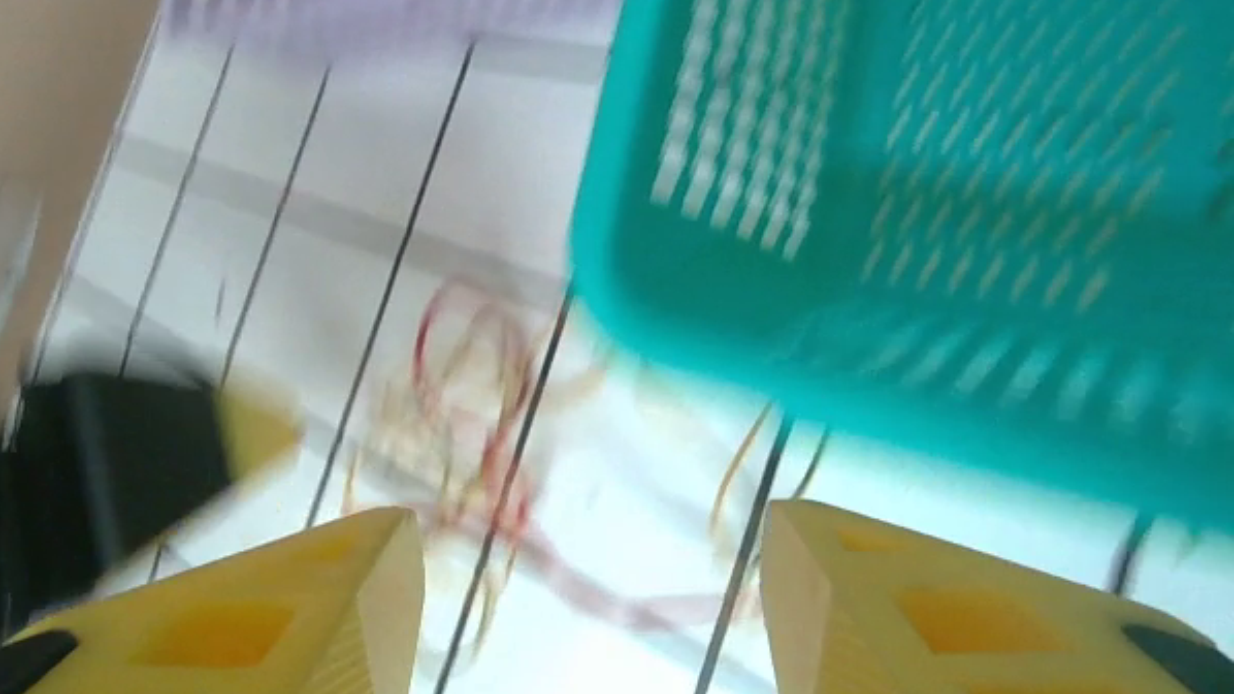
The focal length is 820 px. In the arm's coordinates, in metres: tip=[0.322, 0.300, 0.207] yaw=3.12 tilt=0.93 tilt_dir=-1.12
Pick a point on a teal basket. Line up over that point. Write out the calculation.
Teal basket: pixel (911, 174)
Going straight down, the gripper lands at: (917, 530)
Gap right in the image ≈ 0.016 m
Gap up in the image ≈ 0.110 m
Image right, in the arm's axes = (cos(yaw), sin(yaw)) = (cos(3.12), sin(3.12)) = (-1.000, 0.022)
Image up, in the arm's axes = (-sin(yaw), cos(yaw)) = (-0.022, -1.000)
Move = gap right × image right + gap up × image up = 0.016 × (-1.000, 0.022) + 0.110 × (-0.022, -1.000) = (-0.018, -0.110) m
New position = tip + move = (0.322, 0.300) + (-0.018, -0.110) = (0.304, 0.190) m
Distance to move = √((-0.018)² + (-0.110)²) = 0.111 m
Lined up already (within 0.02 m)? 0.111 ≥ 0.02, so no
